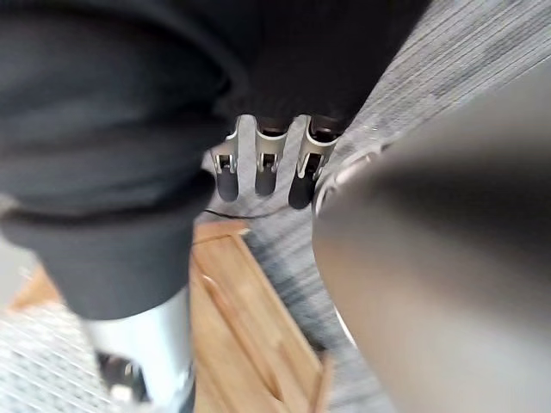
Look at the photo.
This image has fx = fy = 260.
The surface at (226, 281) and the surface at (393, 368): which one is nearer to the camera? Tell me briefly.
The surface at (393, 368), it seems.
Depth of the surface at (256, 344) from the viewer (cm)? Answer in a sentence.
The surface at (256, 344) sits about 46.4 cm away.
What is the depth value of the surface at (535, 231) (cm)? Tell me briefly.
Looks like 4.7 cm.
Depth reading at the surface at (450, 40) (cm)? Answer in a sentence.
It's roughly 46.3 cm from the lens.
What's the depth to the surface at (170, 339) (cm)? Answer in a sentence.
It's about 7.1 cm away.
